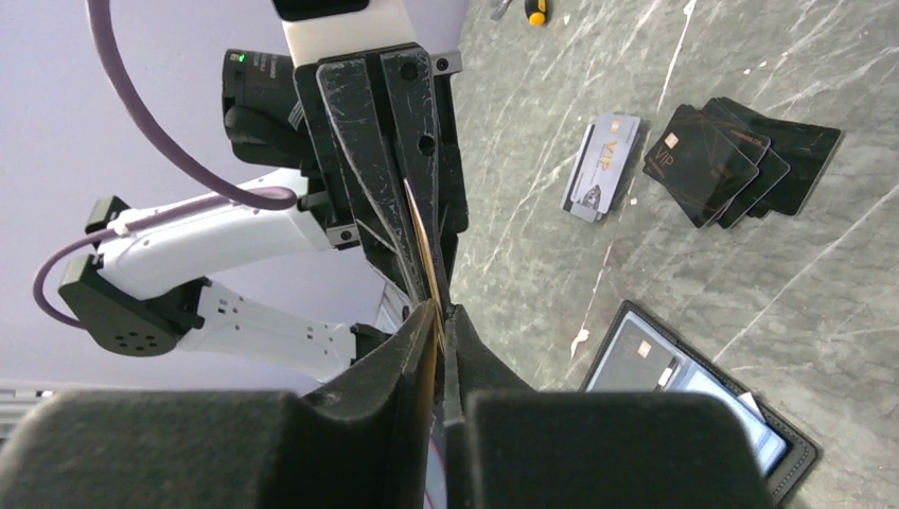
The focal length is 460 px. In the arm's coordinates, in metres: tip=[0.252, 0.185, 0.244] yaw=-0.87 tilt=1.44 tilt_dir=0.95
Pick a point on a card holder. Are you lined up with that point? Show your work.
Card holder: at (800, 458)
Where the gripper would land if lowered vertically: (827, 368)
Gap right in the image ~ -0.025 m
Gap up in the image ~ -0.045 m
Image right, in the arm's axes = (cos(yaw), sin(yaw)) = (cos(-0.87), sin(-0.87)) = (0.645, -0.764)
Image up, in the arm's axes = (-sin(yaw), cos(yaw)) = (0.764, 0.645)
Move = gap right * image right + gap up * image up = -0.025 * (0.645, -0.764) + (-0.045) * (0.764, 0.645) = (-0.051, -0.010) m
Goal = tip + move = (0.252, 0.185) + (-0.051, -0.010) = (0.201, 0.175) m
Length of the move = sqrt((-0.051)**2 + (-0.010)**2) = 0.052 m
Lined up (within 0.02 m)? 0.052 >= 0.02, so no
